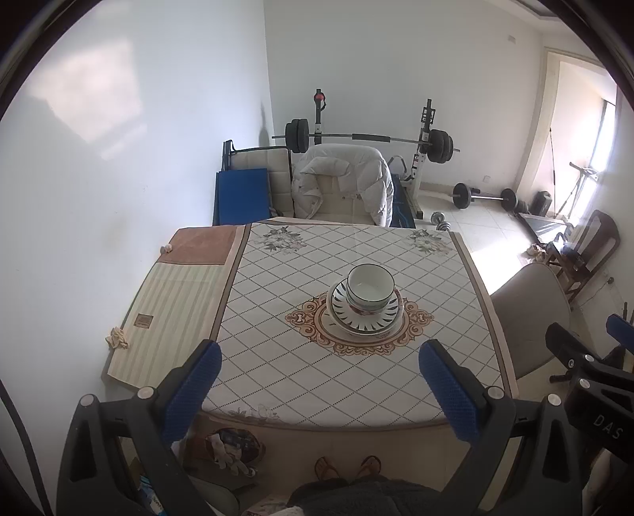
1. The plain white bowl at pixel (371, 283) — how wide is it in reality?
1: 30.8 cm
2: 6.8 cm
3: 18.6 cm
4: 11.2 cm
4
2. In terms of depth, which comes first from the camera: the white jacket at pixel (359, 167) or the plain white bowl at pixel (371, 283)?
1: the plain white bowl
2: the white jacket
1
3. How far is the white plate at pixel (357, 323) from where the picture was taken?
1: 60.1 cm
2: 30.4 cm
1
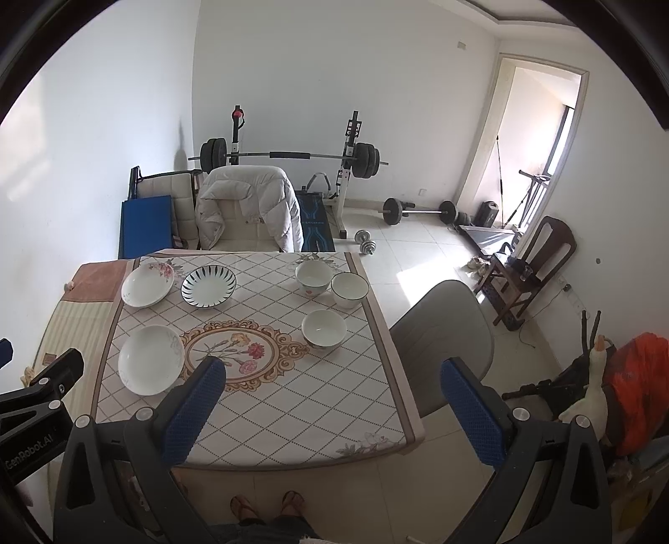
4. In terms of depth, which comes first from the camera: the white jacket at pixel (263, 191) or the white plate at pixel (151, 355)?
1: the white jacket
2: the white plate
2
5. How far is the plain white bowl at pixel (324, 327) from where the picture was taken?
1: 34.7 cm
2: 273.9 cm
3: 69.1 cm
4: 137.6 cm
3
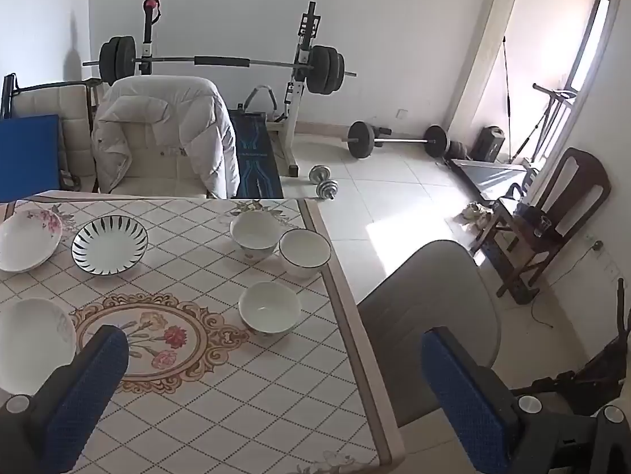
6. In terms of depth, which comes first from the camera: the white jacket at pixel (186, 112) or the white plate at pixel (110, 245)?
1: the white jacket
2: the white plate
2
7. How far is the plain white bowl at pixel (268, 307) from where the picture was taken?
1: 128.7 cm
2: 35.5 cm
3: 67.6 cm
3
